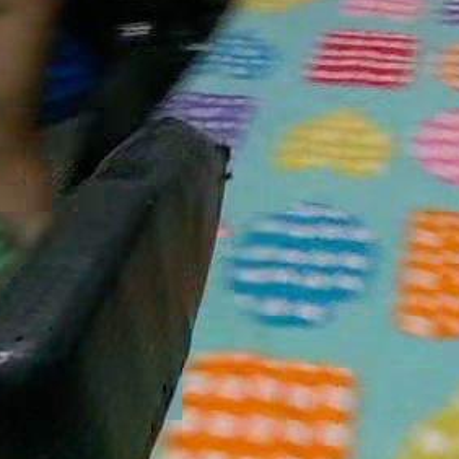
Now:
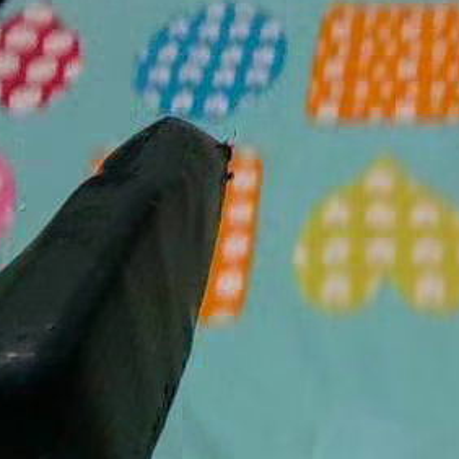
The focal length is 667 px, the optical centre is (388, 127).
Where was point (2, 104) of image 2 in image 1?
hidden
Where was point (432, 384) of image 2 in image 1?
out of view
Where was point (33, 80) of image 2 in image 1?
hidden
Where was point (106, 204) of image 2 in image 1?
on the gripper
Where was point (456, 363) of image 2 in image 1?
out of view
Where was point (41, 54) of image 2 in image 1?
hidden
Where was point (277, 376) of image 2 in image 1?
out of view
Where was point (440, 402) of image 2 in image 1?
out of view
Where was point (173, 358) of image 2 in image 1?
on the gripper
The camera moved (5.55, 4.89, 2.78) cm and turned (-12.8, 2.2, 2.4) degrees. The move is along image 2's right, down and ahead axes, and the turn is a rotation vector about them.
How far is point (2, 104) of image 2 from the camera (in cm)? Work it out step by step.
Same point in image 1: hidden, so can't triangulate
Depth: about 54.8 cm
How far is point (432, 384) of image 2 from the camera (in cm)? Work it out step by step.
Same point in image 1: out of view, so can't triangulate
Depth: about 39.6 cm
